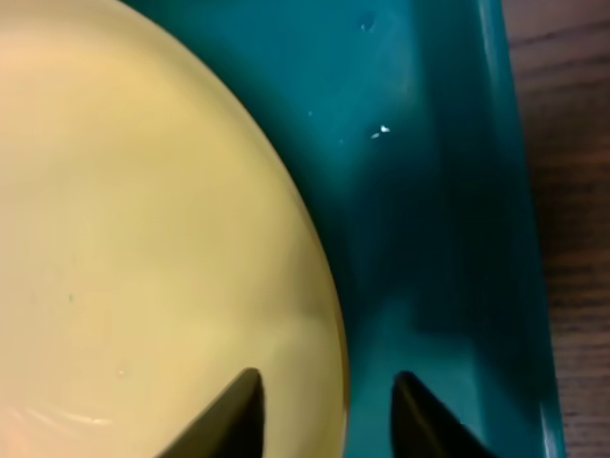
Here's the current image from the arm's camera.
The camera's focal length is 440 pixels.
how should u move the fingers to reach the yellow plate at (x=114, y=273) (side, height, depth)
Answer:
left 2.4 inches; up 0.3 inches; forward 1.6 inches
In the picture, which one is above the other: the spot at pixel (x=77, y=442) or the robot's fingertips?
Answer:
the robot's fingertips
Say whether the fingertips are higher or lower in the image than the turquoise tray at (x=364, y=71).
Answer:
lower
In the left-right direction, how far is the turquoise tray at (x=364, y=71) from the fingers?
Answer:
right 0.4 inches
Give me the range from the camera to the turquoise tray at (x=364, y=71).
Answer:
4.1 inches
